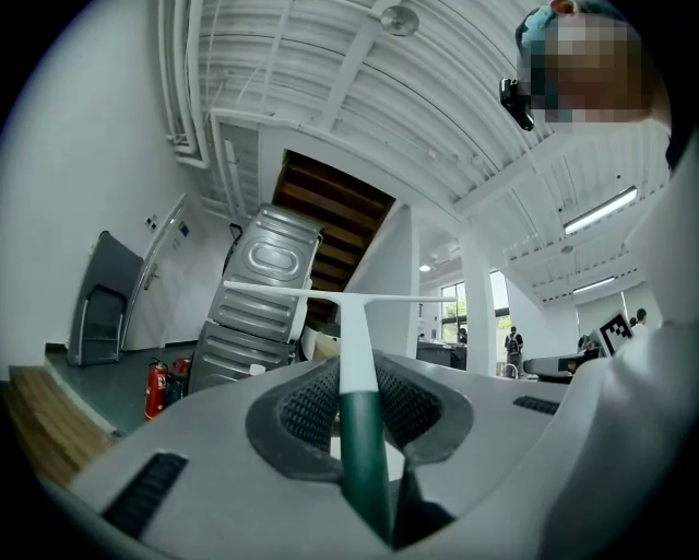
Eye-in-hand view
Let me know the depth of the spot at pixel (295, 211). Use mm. Roughly 1822 millimeters from the viewpoint.
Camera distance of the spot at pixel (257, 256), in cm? The spot at pixel (257, 256) sits about 92.4 centimeters away.
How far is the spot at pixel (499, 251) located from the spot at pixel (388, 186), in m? 2.465 meters
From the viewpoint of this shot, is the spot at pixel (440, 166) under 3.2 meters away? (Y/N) Y.
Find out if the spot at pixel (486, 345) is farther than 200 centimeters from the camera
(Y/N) N.
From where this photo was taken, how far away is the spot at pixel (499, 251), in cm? Roughly 232.8 centimeters.
